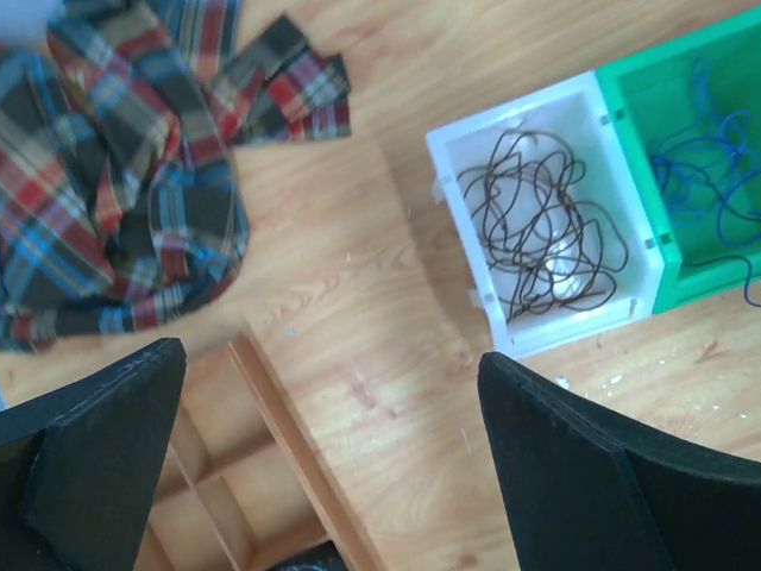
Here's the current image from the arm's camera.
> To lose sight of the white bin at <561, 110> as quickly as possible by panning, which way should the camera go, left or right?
left
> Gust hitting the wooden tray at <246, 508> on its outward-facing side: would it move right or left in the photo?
right
